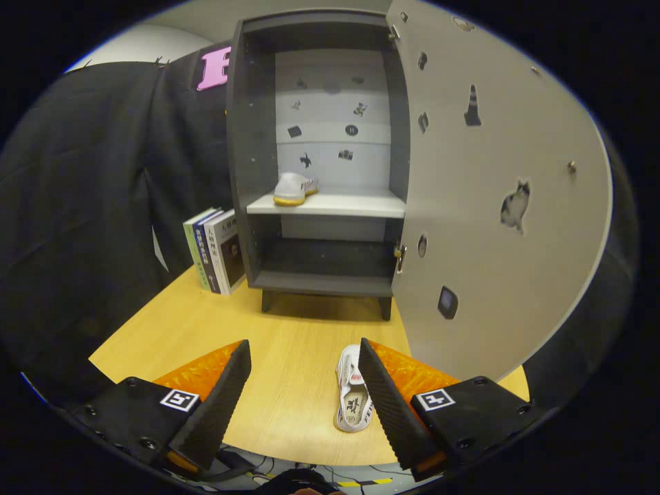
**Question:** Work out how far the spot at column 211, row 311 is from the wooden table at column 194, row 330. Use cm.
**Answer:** It's about 9.1 cm.

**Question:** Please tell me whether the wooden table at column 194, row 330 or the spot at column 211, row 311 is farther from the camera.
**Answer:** That's the spot at column 211, row 311.

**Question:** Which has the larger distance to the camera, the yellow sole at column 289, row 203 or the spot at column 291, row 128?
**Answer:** The spot at column 291, row 128, I'd say.

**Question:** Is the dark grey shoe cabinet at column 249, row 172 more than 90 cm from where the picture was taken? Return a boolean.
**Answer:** False

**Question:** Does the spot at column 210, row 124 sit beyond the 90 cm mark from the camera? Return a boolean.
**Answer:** False

